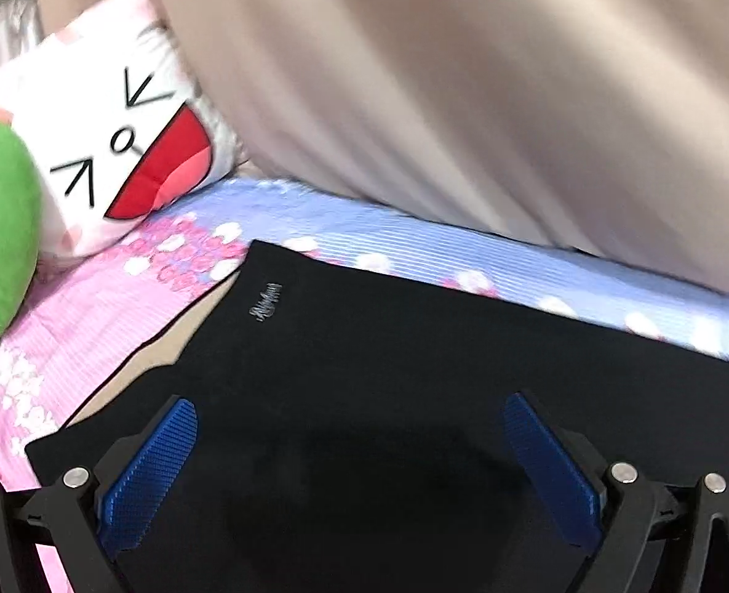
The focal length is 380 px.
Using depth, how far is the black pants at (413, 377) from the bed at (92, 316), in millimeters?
approximately 346mm
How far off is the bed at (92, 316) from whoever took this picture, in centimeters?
approximately 34.2cm
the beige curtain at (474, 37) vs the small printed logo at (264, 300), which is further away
the small printed logo
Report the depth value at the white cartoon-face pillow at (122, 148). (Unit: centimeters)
approximately 38.2cm
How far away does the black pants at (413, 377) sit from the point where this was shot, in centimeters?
approximately 27.5cm
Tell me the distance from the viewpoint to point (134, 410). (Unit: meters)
approximately 0.247m
